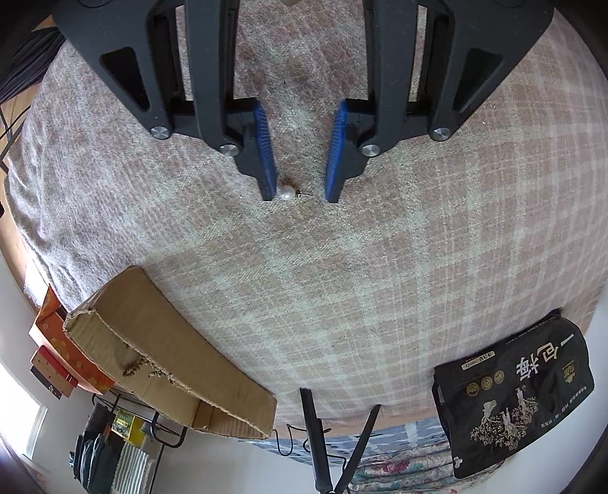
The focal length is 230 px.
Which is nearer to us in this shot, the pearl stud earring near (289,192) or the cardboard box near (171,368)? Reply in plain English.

Out of the pearl stud earring near (289,192) and the cardboard box near (171,368), closest to the camera is the pearl stud earring.

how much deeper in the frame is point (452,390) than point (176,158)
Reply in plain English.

Point (452,390) is farther from the camera than point (176,158) by 72 mm.

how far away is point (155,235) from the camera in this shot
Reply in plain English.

Point (155,235) lies at roughly 152 mm from the camera.

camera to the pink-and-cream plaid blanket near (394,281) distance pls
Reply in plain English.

The pink-and-cream plaid blanket near (394,281) sits 158 mm from the camera.

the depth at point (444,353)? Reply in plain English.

Along the camera's viewing axis, point (444,353) is 209 mm out.

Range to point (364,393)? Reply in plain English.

Relative to the camera, point (364,393) sits at a depth of 261 mm.

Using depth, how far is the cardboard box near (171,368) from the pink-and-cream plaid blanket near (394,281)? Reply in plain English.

A string stretched from the cardboard box near (171,368) to the pink-and-cream plaid blanket near (394,281) would measure 187 mm.

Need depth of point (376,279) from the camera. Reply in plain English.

The estimated depth of point (376,279) from the camera is 158 mm.

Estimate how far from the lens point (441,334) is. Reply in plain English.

The depth at point (441,334) is 190 mm.

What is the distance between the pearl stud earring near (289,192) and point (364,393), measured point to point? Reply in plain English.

The estimated distance from point (364,393) to the pearl stud earring near (289,192) is 270 mm.

